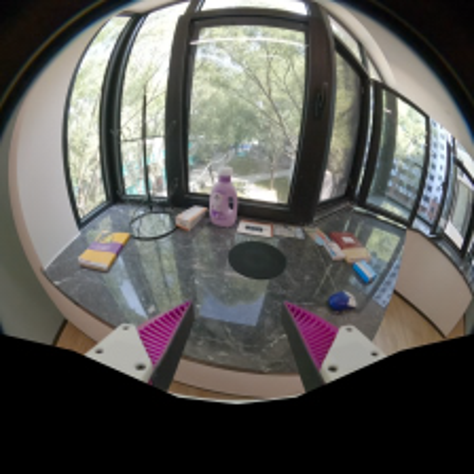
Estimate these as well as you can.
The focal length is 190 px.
<question>I'm about to grab the pink bottle. How wide is it?</question>
<answer>11.3 centimeters</answer>
<question>Give me the range from the camera to the pink bottle.</question>
<answer>82.9 centimeters</answer>
